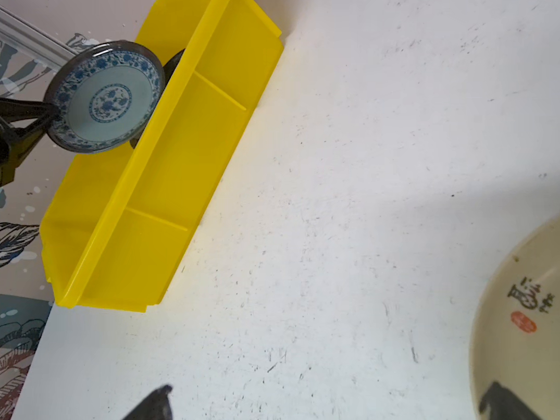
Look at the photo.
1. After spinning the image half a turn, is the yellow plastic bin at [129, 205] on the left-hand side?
no
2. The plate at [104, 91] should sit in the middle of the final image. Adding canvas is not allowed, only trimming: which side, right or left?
right
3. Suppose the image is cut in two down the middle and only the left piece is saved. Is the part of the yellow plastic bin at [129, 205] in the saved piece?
yes
